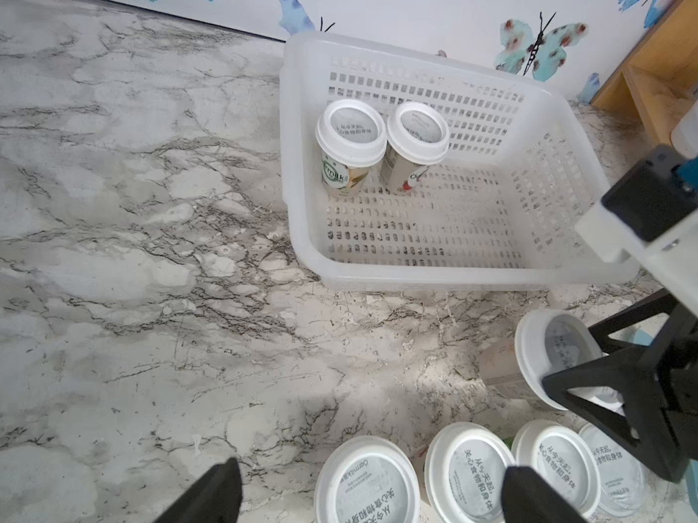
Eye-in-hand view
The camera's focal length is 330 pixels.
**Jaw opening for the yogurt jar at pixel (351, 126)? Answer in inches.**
approximately 2.5 inches

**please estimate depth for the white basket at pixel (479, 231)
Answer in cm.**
approximately 43.1 centimetres

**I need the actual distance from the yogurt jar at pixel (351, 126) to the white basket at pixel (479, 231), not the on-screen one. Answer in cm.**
approximately 20.5 centimetres

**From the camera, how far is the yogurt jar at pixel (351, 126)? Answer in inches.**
approximately 13.3 inches

